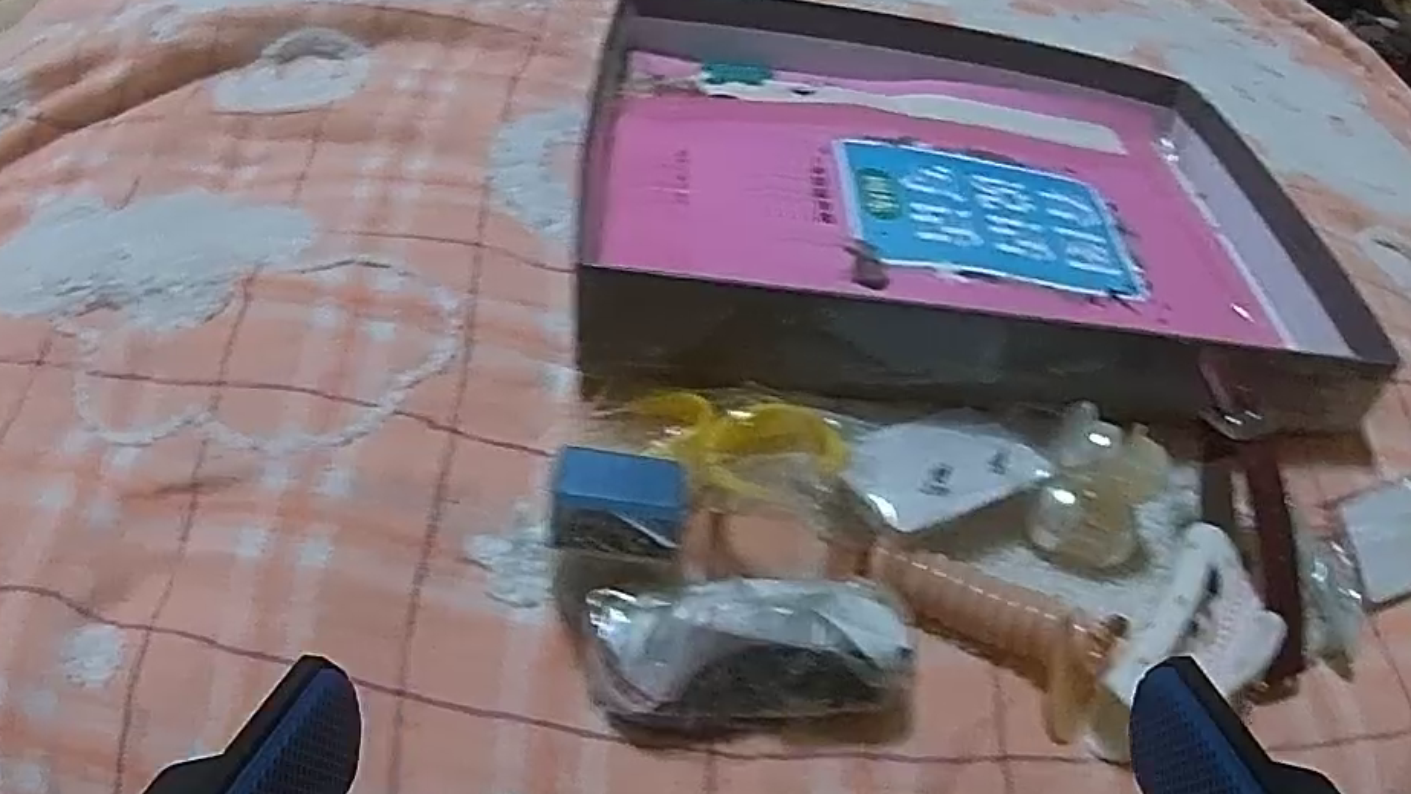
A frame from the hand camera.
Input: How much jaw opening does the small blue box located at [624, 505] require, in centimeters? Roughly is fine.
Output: 3 cm
